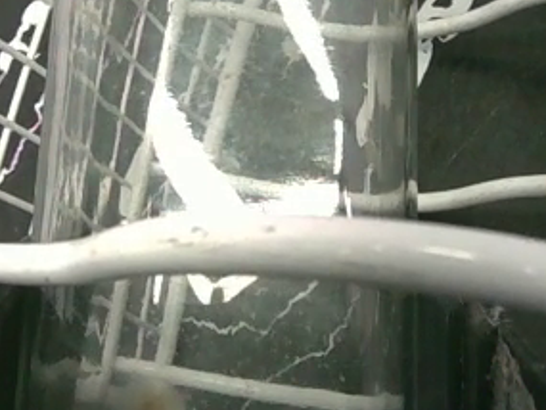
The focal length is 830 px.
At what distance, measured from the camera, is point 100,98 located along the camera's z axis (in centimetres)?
10.4

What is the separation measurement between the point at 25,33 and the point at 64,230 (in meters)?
0.17

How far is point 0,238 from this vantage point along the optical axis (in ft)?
0.76

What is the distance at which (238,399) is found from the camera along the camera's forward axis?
9.5 cm

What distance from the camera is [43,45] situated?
251mm

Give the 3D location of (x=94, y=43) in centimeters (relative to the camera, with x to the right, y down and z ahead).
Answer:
(-2.3, -2.1, 10.5)

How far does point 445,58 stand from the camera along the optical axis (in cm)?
18.9

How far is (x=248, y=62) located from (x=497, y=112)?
9.4 cm

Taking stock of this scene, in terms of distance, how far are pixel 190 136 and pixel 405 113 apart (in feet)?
0.09

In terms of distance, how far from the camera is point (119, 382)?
0.318ft

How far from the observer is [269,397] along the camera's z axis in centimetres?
9.5

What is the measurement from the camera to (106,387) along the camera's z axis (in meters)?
0.10

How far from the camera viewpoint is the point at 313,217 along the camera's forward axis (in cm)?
9.3

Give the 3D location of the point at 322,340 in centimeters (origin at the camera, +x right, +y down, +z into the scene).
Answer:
(0.6, 1.5, 9.6)

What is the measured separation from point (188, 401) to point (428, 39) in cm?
12.4

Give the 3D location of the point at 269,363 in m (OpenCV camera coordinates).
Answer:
(0.000, 0.018, 0.095)

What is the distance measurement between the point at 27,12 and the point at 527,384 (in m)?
0.22
